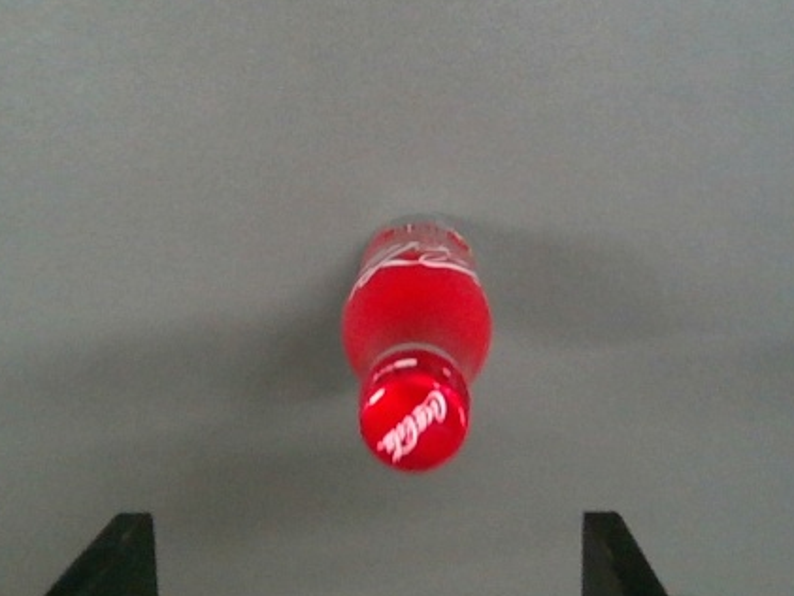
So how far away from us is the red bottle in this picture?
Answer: 23.4 cm
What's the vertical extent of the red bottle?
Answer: 16.9 cm
